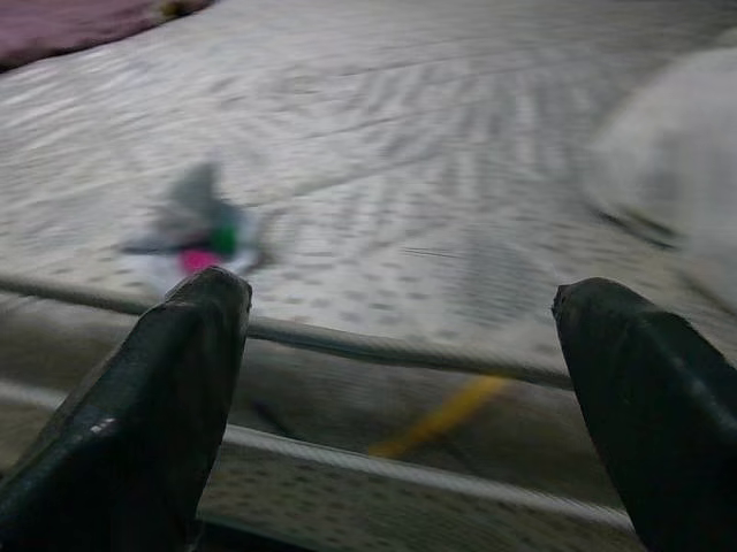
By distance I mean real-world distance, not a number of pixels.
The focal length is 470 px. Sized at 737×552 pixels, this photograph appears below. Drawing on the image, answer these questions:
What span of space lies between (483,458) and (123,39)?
3.069 feet

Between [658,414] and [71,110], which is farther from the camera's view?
[71,110]

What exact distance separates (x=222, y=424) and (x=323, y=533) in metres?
0.29

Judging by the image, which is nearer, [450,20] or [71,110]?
[71,110]

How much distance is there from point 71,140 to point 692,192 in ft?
1.75

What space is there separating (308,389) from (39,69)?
2.334 feet

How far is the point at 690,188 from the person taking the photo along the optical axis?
0.27 m

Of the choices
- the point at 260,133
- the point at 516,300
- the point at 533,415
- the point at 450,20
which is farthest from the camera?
the point at 450,20

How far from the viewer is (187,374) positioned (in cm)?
6.7

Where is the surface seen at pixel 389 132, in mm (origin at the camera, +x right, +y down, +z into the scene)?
(22, -142, 478)

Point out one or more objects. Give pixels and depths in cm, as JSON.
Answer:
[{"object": "wrapper", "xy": [195, 230], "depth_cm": 29.1}]

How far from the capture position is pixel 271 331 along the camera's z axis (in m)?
0.26

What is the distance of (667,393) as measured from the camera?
65 millimetres

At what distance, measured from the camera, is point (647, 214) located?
0.31m

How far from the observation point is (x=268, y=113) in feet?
1.72

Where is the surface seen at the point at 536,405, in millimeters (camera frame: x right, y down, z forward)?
(82, 66, 229)

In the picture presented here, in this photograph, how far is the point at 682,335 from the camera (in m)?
0.07

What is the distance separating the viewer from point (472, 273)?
0.29 m
